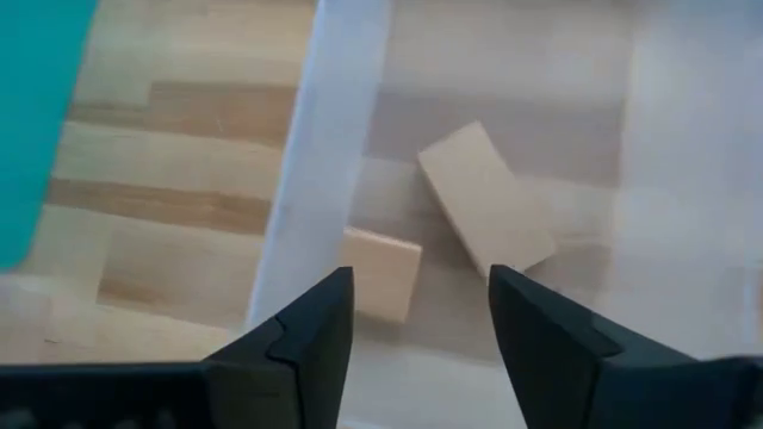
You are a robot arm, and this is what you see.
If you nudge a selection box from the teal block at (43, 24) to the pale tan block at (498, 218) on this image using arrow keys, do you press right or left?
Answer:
Right
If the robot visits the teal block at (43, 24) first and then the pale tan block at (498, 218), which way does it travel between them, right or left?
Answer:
Right
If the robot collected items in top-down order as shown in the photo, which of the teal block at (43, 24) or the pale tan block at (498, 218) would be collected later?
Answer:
The pale tan block
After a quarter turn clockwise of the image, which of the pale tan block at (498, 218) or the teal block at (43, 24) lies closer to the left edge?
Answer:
The pale tan block
